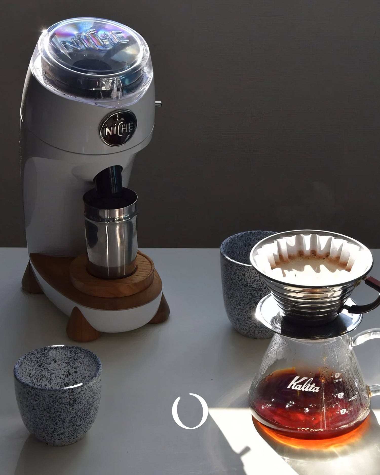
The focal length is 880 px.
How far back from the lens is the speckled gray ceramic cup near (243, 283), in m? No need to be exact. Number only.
0.83
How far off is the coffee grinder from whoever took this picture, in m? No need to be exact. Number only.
0.86
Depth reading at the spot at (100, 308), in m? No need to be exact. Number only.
0.86
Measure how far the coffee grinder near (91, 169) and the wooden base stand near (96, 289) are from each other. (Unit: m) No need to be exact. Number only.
0.12
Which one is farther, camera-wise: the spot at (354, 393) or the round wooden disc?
round wooden disc
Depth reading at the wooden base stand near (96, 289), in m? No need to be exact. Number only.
0.87
